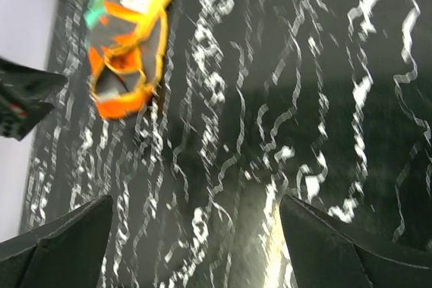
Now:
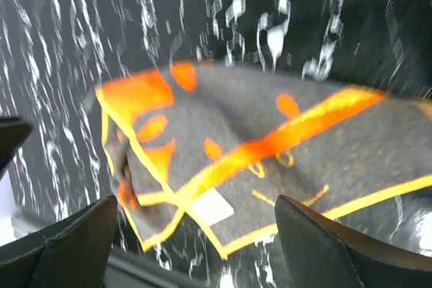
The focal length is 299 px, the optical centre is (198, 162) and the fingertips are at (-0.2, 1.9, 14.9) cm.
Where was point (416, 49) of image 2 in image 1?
[414, 221]
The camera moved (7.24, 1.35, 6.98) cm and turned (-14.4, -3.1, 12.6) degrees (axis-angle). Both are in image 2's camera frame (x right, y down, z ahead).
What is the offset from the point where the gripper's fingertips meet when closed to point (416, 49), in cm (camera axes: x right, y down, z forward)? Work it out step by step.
In image 1: (414, 221)
Lens distortion: small
With the camera's turn undone = (414, 221) rotated by (14.4, 3.1, -12.6) degrees = (440, 94)
Parallax in y = 94 − 49 = 45 px
Pixels from centre = 94 − 162 = -68 px
Depth = (focal length × move down − pixels from centre × move ahead) / parallax = (299 × 1.35 − (-68) × 6.98) / 45 = (403.65 − (-474.64)) / 45 = 878.29 / 45 = 19.5 cm
Right of the camera ≈ 14.4 cm
Down from the camera ≈ -7.5 cm
Offset = (right, down, depth) − fingertips = (14.4, -7.5, 19.5) − (-0.2, 1.9, 14.9) = (14.6, -9.4, 4.6) cm
If I closed now, would that point be between the fingertips? no
